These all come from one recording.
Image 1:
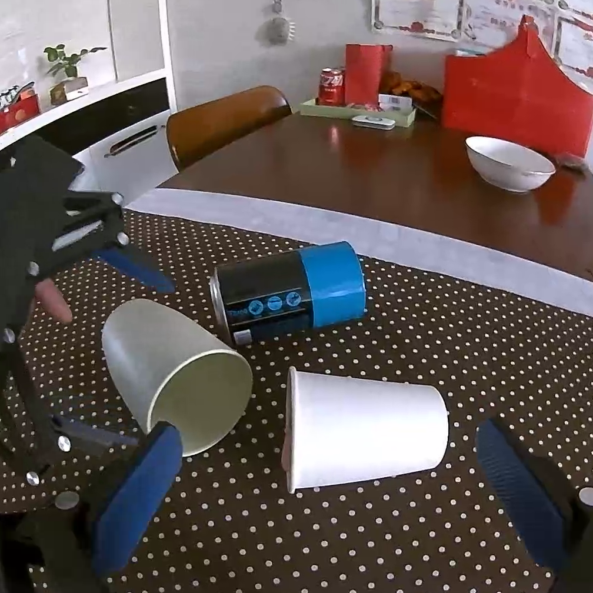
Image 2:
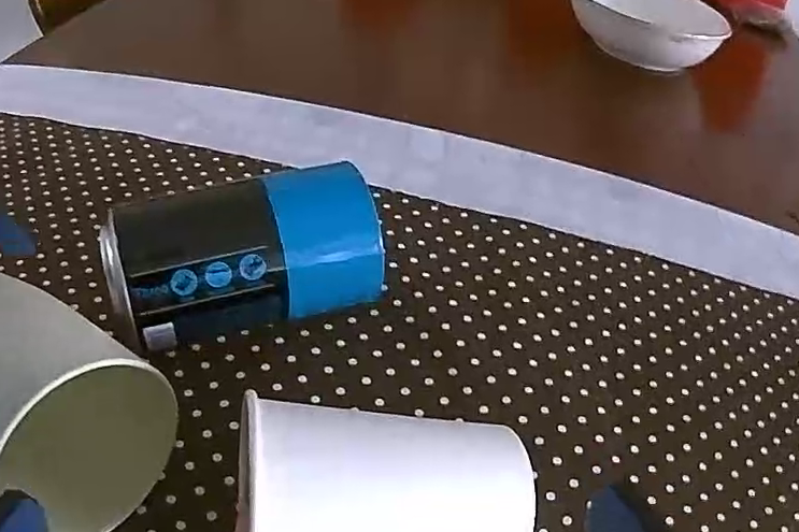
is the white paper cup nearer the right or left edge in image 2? left
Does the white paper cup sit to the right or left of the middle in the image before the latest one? left
